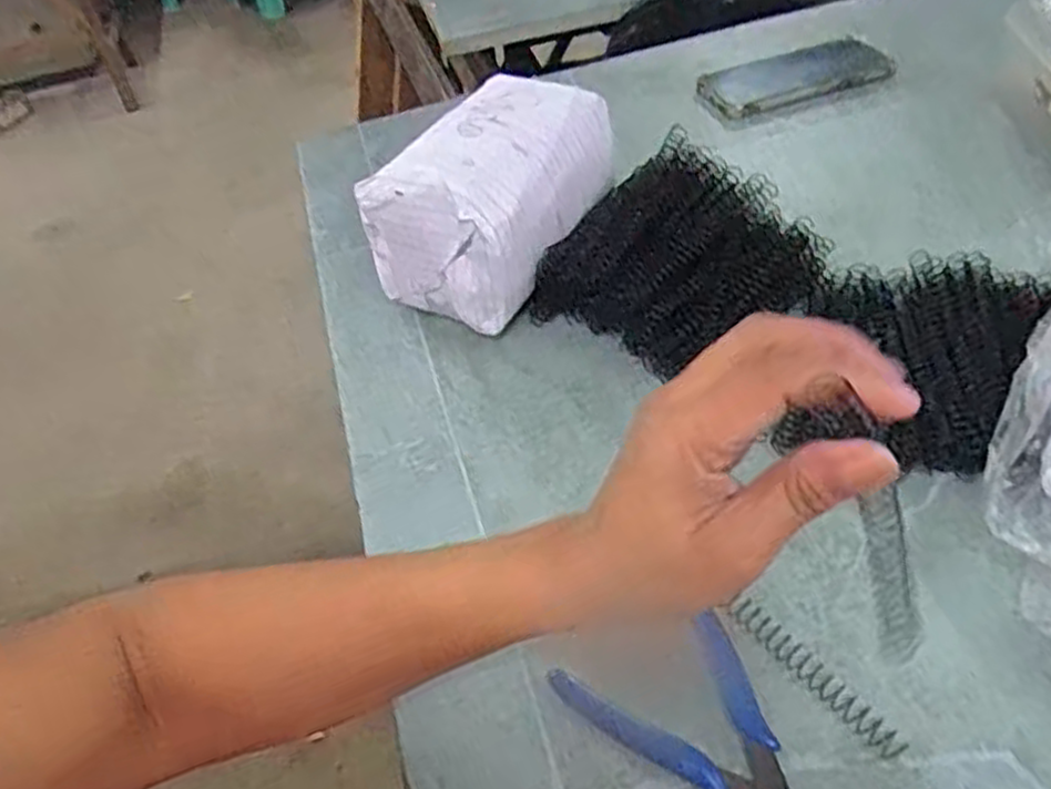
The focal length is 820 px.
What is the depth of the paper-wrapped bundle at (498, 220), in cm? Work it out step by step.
Edges: (566, 84), (403, 304)
Physical span ≈ 19.7 cm
Span in the image = √((566 - 403)² + (304 - 84)²) = 274 px
Depth = focal length × physical span / span in the image = 820 × 19.7 / 274 = 59.0 cm
